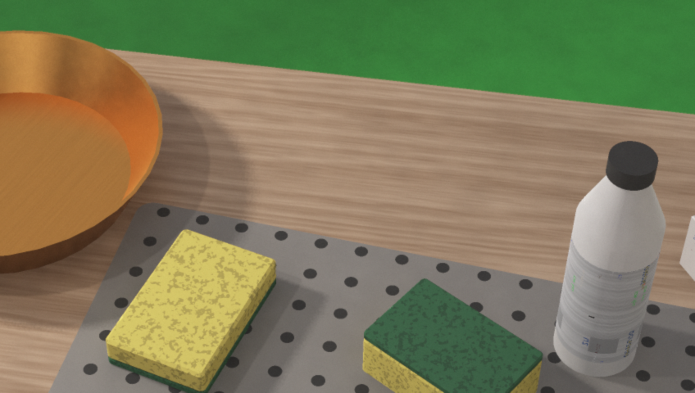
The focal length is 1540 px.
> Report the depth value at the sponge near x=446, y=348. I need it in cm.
About 100.4 cm
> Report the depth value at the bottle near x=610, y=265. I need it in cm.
About 96.1 cm
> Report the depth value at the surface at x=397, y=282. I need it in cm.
About 109.6 cm
